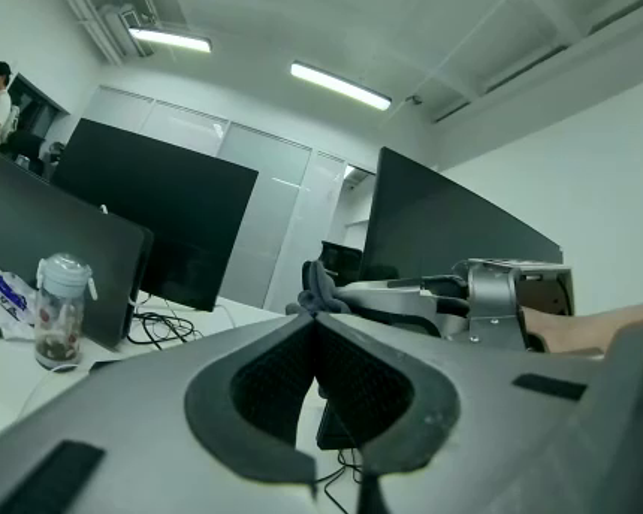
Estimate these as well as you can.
3D dist the spot at column 494, row 230 to the spot at column 171, row 336: 0.7 m.
real distance the spot at column 130, row 50 to the spot at column 111, row 214: 4.0 m.
estimated depth of the spot at column 386, row 63: 2.2 m.
farther of the spot at column 130, row 50 and the spot at column 111, row 214: The spot at column 130, row 50.
d(the spot at column 222, row 105, the spot at column 386, row 63): 2.3 m.
proximity winner the spot at column 494, row 230 vs the spot at column 260, row 163: The spot at column 494, row 230.
the spot at column 171, row 336 camera range: 0.5 m.
the spot at column 222, row 105 camera depth: 2.4 m.
